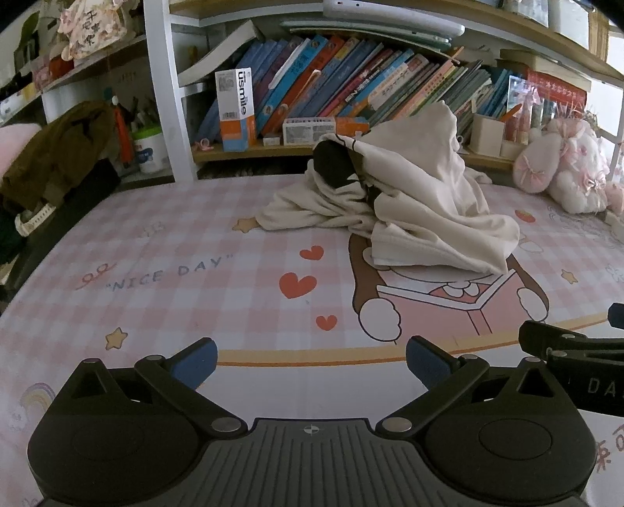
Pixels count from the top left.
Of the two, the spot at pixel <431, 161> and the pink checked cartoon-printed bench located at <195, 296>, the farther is the spot at pixel <431, 161>.
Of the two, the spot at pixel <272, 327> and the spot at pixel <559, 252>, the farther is the spot at pixel <559, 252>.
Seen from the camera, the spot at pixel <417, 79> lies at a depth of 43.9 cm.
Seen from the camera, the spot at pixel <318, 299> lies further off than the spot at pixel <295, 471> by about 21.0 cm.
